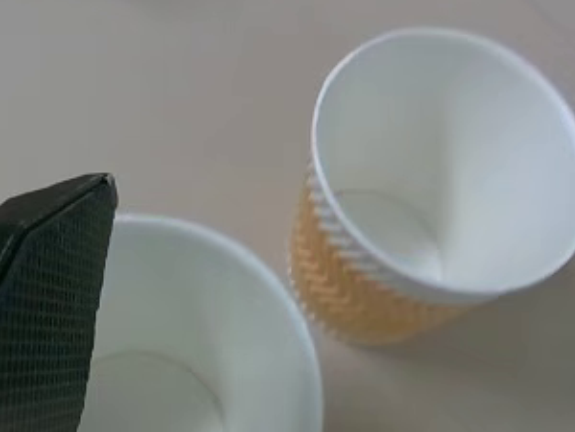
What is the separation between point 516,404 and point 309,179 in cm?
10.5

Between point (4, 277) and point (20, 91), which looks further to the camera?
point (20, 91)

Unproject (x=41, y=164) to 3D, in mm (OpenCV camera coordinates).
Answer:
(-78, -17, 242)

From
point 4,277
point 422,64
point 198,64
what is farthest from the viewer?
point 198,64

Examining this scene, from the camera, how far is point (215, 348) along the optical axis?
203mm

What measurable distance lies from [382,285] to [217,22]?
5.48 inches

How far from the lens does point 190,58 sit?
26.7 cm

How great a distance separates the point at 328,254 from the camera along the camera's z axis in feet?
0.630

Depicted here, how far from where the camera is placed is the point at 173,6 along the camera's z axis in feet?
0.901

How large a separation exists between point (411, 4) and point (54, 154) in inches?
5.90

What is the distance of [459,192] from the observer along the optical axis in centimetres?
23.8

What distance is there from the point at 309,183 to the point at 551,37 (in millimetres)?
168

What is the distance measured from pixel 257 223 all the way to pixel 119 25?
0.294ft

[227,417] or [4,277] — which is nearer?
[4,277]

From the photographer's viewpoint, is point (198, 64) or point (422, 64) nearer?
point (422, 64)

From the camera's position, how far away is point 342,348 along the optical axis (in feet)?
0.772

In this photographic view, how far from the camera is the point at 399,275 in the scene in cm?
16.7

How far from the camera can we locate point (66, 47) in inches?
10.26

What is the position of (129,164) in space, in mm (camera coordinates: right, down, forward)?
(-52, -17, 248)

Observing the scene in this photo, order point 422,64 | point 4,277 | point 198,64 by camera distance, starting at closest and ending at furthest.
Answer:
1. point 4,277
2. point 422,64
3. point 198,64

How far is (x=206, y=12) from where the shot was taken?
277 mm

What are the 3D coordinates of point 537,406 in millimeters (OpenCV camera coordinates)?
(77, 58, 237)

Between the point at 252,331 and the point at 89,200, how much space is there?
0.094 metres
